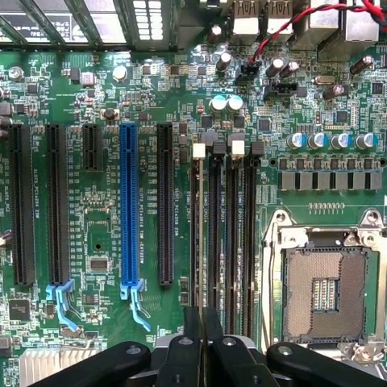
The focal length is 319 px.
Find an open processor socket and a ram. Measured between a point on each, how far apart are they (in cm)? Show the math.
Open processor socket: pixel (326, 294), depth ≈ 19.1 cm
Ram: pixel (198, 242), depth ≈ 18.6 cm
Gap across the image ≈ 8.4 cm
Depth gap = 19.1 − 18.6 = 0.5 cm
Distance = √(gap across the image² + depth gap²) = √(8.4² + 0.5²) = 8.4 cm
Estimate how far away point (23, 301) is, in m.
0.187
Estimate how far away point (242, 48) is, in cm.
18.2
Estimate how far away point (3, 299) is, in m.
0.187
